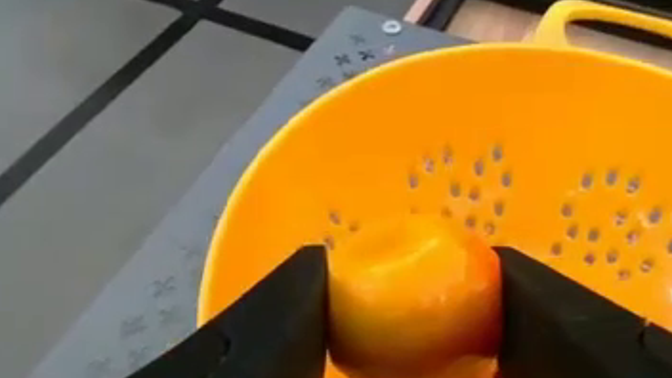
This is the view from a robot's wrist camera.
Measured from the camera, the small orange-red fruit @ (407,300) is 3.3 inches away.
From where the picture was taken, the surface at (37,90) is about 68.0 inches away.
Between the surface at (524,293) and the surface at (604,88), the more distant from the lens is the surface at (604,88).
Of the two, the surface at (428,197) and the surface at (180,126), the one nearest the camera is the surface at (428,197).
Between the surface at (625,140) and the surface at (58,10), the more distant from the lens is the surface at (58,10).
The small orange-red fruit @ (407,300) lies at a distance from the surface at (180,126) of about 63.5 inches.
